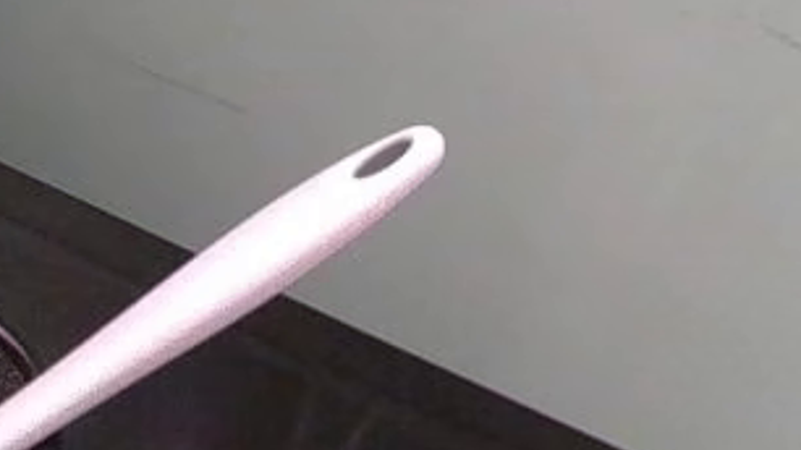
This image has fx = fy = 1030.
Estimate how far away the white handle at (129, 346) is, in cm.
18.3
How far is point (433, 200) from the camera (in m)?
0.74
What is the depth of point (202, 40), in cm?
75.2
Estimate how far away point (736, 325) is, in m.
0.71
